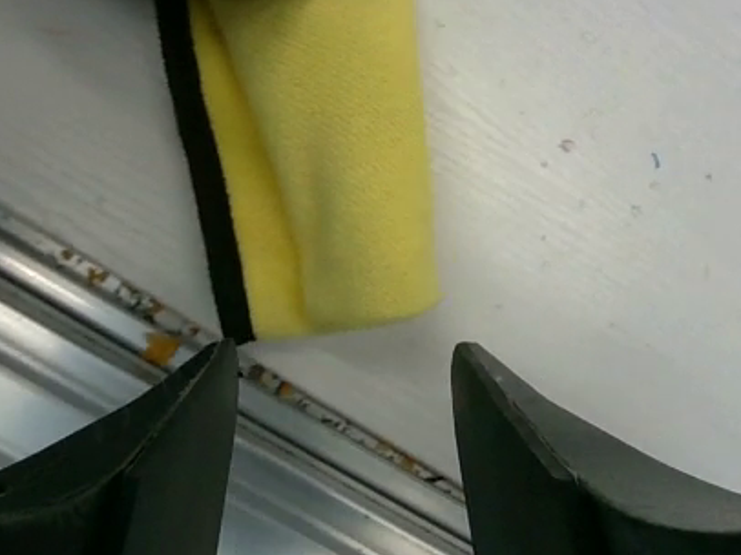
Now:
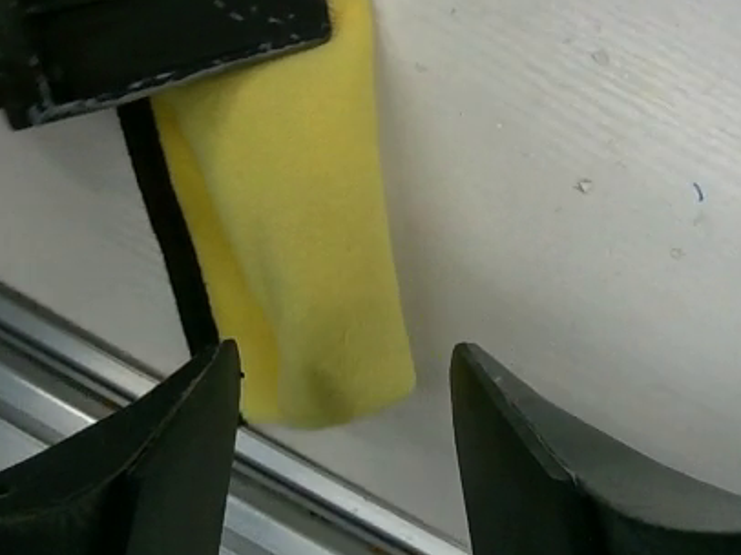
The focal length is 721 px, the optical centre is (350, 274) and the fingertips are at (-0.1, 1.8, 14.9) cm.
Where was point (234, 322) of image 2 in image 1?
[256, 236]
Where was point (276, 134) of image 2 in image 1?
[331, 52]
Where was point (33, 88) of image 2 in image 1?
out of view
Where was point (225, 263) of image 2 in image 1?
[252, 175]
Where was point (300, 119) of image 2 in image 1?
[353, 43]
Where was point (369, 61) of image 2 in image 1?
[410, 8]
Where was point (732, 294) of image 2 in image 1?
[674, 249]
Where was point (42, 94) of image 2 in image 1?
out of view
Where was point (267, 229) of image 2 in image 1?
[314, 139]
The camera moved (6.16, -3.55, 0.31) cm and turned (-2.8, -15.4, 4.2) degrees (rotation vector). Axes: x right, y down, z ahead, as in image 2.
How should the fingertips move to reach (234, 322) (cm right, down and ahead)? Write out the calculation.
Match in image 1: (256, 236)
Lens distortion: small
With the camera's turn undone = (256, 236) rotated by (2.8, 15.4, -4.2) degrees = (447, 200)
Parallax in x = 447 − 234 = 213 px
Pixels from centre = 447 − 350 = 97 px
Depth = (focal length × move right − pixels from centre × move ahead) / parallax = (721 × 6.16 − 97 × 0.31) / 213 = (4441.36 − 30.07) / 213 = 4411.29 / 213 = 20.7 cm
Right of the camera = (x − centre x) × depth / focal length = (234 − 350) × 20.7 / 721 = -3.3 cm
Down from the camera = (y − centre y) × depth / focal length = (322 − 274) × 20.7 / 721 = 1.4 cm
Offset = (right, down, depth) − fingertips = (-3.3, 1.4, 20.7) − (-0.1, 1.8, 14.9) = (-3.2, -0.4, 5.8) cm
Is that point where the fingertips would close? no
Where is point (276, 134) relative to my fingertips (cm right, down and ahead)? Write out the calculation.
Match in image 1: (331, 52)
Lens distortion: small
With the camera's turn undone = (331, 52) rotated by (2.8, 15.4, -4.2) degrees = (511, 1)
Parallax in x = 511 − 276 = 235 px
Pixels from centre = 511 − 350 = 161 px
Depth = (focal length × move right − pixels from centre × move ahead) / parallax = (721 × 6.16 − 161 × 0.31) / 235 = (4441.36 − 49.91) / 235 = 4391.45 / 235 = 18.7 cm
Right of the camera = (x − centre x) × depth / focal length = (276 − 350) × 18.7 / 721 = -1.9 cm
Down from the camera = (y − centre y) × depth / focal length = (134 − 274) × 18.7 / 721 = -3.6 cm
Offset = (right, down, depth) − fingertips = (-1.9, -3.6, 18.7) − (-0.1, 1.8, 14.9) = (-1.8, -5.4, 3.8) cm
Is that point where the fingertips would close? no
